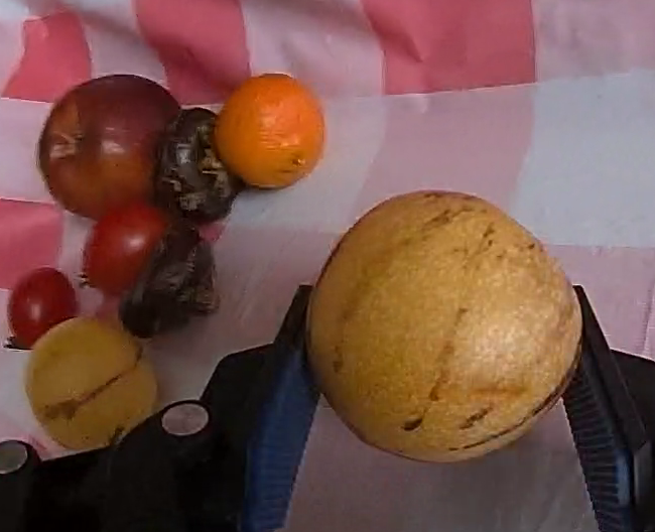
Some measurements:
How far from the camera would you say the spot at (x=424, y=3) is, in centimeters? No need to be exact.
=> 19 centimeters.
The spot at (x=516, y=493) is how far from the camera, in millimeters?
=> 125 millimeters.
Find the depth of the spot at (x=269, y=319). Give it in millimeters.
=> 197 millimeters.
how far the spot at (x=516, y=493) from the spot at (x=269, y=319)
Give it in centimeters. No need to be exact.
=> 10 centimeters.
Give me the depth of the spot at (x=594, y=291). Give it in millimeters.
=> 140 millimeters.
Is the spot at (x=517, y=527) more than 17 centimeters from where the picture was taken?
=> No.
